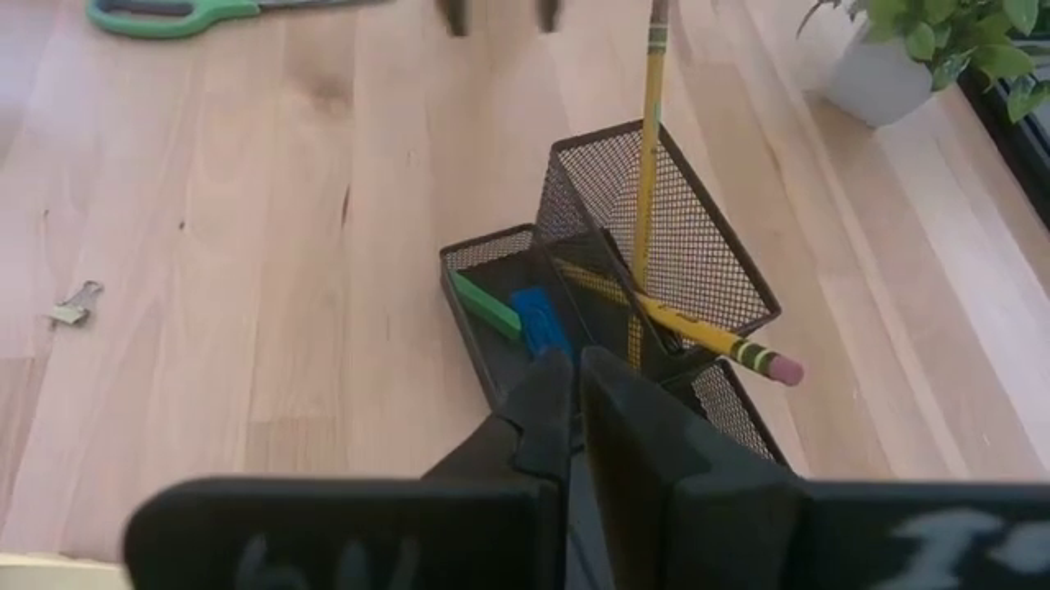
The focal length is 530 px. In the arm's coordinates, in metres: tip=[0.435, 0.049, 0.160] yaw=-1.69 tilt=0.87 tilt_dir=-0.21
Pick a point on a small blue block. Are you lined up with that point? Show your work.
Small blue block: at (537, 320)
Spot straight below the gripper: (506, 499)
Offset right in the picture: about 0.015 m
Offset up in the picture: about 0.088 m
Picture right, in the arm's axes = (cos(yaw), sin(yaw)) = (cos(-1.69), sin(-1.69)) = (-0.119, -0.993)
Picture up, in the arm's axes = (-sin(yaw), cos(yaw)) = (0.993, -0.119)
Move = offset right * picture right + offset up * picture up = 0.015 * (-0.119, -0.993) + 0.088 * (0.993, -0.119) = (0.086, -0.025) m
Goal = tip + move = (0.435, 0.049) + (0.086, -0.025) = (0.521, 0.024) m
Length of the move = sqrt(0.086^2 + (-0.025)^2) = 0.090 m
Lined up (within 0.02 m)? 0.090 >= 0.02, so no
